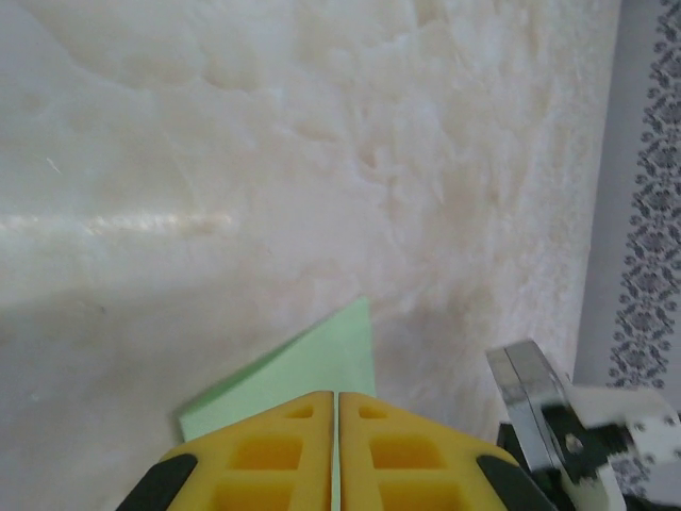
[INFO] the point at (431, 99) observed depth (inches): 8.5
[INFO] the point at (184, 363) distance from viewpoint (inches): 5.0
[INFO] the point at (362, 142) depth value (inches): 7.0
[INFO] the point at (540, 188) observed depth (inches): 14.8
[INFO] distance camera to the point at (50, 270) (inches): 3.8
[INFO] the point at (629, 183) depth (inches): 23.5
